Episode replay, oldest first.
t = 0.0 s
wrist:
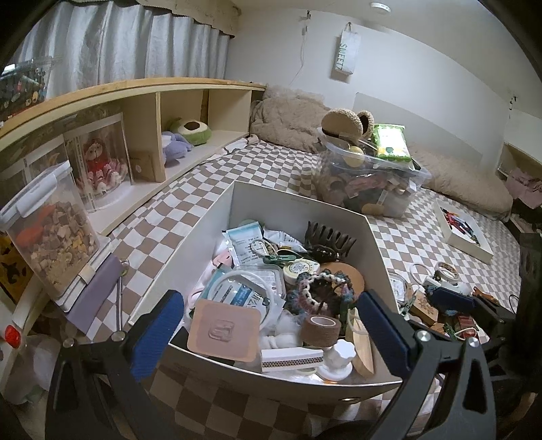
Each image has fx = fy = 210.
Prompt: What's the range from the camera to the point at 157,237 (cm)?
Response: 37

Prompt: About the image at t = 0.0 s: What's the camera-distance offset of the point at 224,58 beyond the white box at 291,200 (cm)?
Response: 62

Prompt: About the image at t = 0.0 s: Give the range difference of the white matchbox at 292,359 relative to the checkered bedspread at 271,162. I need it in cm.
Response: -61

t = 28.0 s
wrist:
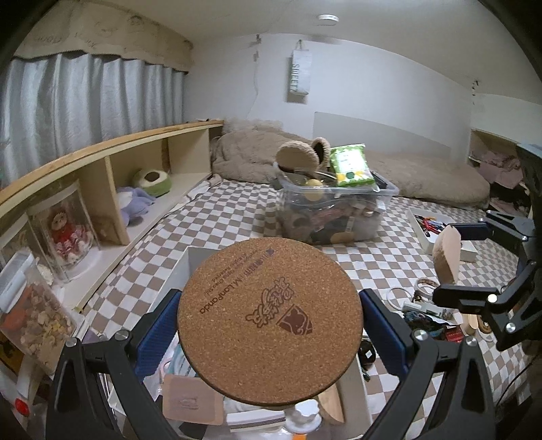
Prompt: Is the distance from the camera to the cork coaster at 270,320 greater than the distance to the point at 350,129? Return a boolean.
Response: false

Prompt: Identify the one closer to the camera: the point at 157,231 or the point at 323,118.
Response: point at 157,231

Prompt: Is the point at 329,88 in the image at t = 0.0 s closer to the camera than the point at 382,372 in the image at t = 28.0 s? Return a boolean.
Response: false

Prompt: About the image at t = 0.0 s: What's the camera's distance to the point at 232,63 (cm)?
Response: 106

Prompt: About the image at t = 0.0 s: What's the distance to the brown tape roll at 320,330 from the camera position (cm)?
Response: 20

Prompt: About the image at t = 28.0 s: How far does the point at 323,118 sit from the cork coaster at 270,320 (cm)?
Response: 136

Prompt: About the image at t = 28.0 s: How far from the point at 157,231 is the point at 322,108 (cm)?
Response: 117

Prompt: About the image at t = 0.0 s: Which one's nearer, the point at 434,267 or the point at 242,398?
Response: point at 242,398

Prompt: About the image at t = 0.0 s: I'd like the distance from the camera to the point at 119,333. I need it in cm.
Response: 6

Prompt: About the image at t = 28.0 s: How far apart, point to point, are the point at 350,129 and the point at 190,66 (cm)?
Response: 117

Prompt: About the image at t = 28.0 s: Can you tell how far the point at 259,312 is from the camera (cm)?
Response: 9

